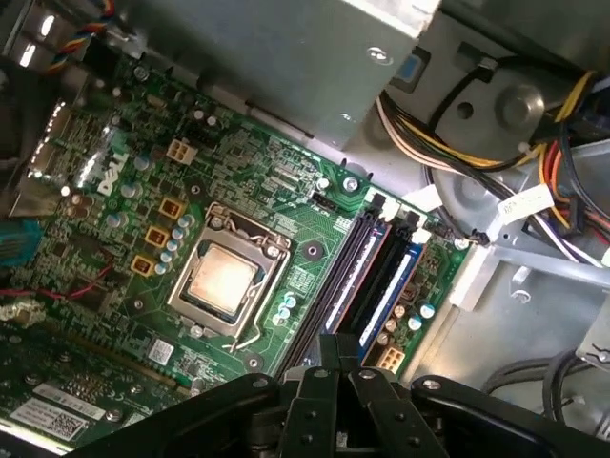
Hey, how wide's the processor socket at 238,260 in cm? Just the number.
5.0
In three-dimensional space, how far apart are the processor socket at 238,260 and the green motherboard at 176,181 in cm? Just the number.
5.7
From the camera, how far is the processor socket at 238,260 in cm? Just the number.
21.2
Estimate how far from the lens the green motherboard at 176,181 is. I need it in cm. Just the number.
21.3
